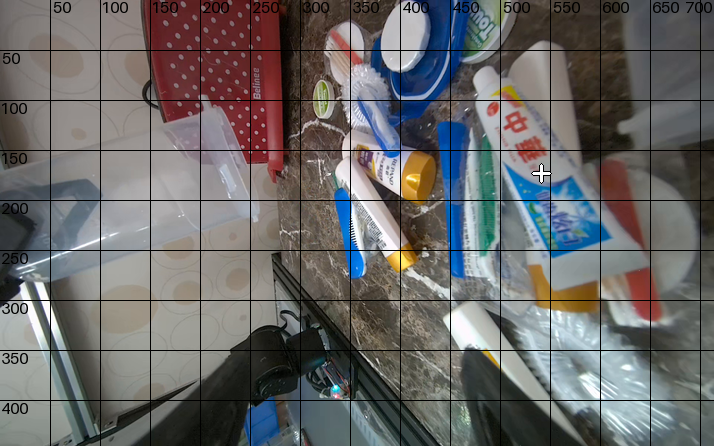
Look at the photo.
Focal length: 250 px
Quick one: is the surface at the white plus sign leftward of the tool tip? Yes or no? No
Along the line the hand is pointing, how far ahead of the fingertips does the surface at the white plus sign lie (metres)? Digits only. 0.039
